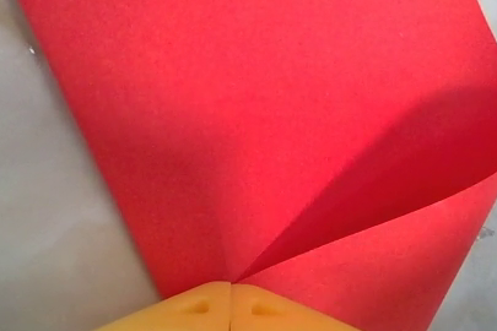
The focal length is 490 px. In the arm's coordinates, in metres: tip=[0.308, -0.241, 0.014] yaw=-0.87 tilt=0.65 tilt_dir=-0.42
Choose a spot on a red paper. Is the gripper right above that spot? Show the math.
Red paper: at (288, 85)
Where the gripper would land: (224, 301)
Offset right in the picture ~ 0.013 m
Offset up in the picture ~ 0.042 m
Picture right, in the arm's axes = (cos(yaw), sin(yaw)) = (cos(-0.87), sin(-0.87)) = (0.645, -0.764)
Picture up, in the arm's axes = (-sin(yaw), cos(yaw)) = (0.764, 0.645)
Move = offset right * picture right + offset up * picture up = 0.013 * (0.645, -0.764) + 0.042 * (0.764, 0.645) = (0.040, 0.017) m
Target = tip + move = (0.308, -0.241) + (0.040, 0.017) = (0.348, -0.224) m
Length of the move = sqrt(0.040**2 + 0.017**2) = 0.043 m
Lined up (within 0.02 m)? 0.043 >= 0.02, so no
